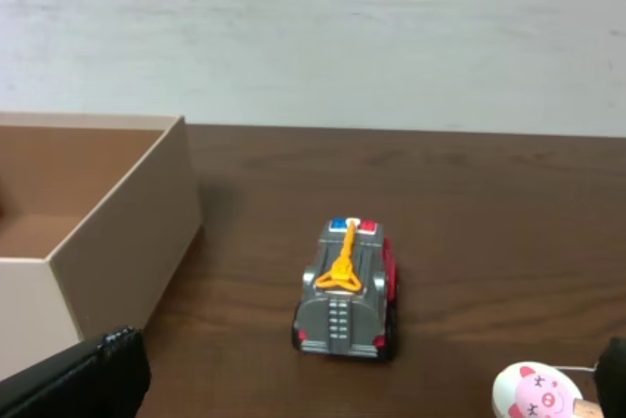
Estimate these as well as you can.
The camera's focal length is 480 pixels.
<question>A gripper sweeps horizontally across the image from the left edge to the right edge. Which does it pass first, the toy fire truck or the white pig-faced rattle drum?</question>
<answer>the toy fire truck</answer>
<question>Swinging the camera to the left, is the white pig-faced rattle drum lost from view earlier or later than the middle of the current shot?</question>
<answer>earlier</answer>
